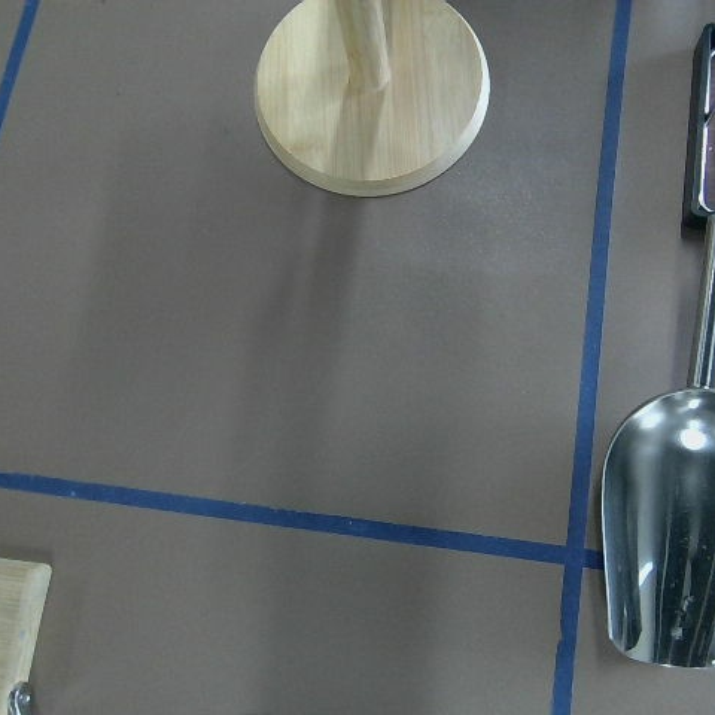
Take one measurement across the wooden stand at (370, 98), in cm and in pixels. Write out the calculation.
Physical span ≈ 14.7 cm
Edge pixels: (256, 98), (487, 98)
Span in the image = 487 - 256 = 231 px
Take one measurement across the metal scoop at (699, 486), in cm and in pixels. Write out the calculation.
Physical span ≈ 18.7 cm
Edge pixels: (699, 304), (699, 666)
Span in the image = 666 - 304 = 362 px
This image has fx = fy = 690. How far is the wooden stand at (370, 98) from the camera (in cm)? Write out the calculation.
Distance from the camera = focal length · physical span / span in the image = 690 · 14.7 / 231 = 43.9 cm
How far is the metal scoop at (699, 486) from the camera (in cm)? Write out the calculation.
Distance from the camera = focal length · physical span / span in the image = 690 · 18.7 / 362 = 35.6 cm
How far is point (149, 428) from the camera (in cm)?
40.6
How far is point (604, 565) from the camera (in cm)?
38.1
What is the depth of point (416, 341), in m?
0.412
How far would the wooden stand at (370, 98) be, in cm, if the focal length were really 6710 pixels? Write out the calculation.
Distance from the camera = focal length · physical span / span in the image = 6710 · 14.7 / 231 = 427.0 cm
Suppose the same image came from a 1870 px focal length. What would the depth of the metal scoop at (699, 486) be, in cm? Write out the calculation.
Distance from the camera = focal length · physical span / span in the image = 1870 · 18.7 / 362 = 96.6 cm
